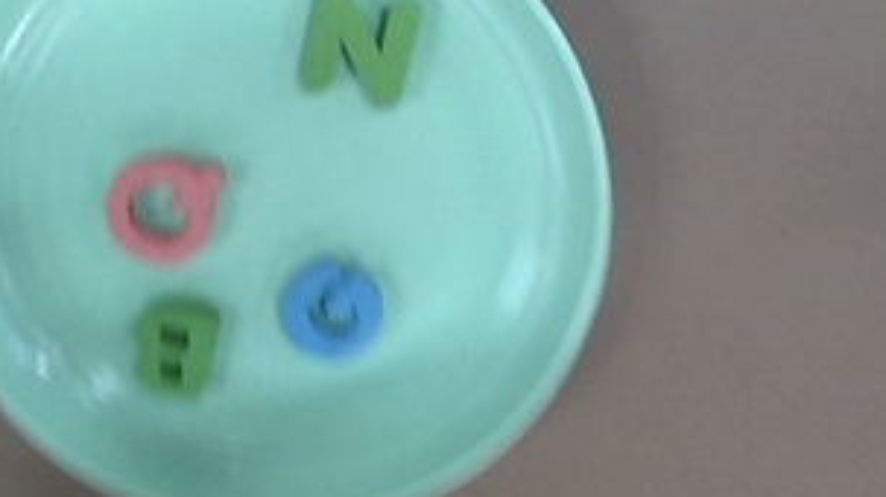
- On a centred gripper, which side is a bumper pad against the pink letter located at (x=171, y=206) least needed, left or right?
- Right
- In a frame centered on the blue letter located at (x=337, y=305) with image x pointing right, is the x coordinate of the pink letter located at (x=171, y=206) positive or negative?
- Negative
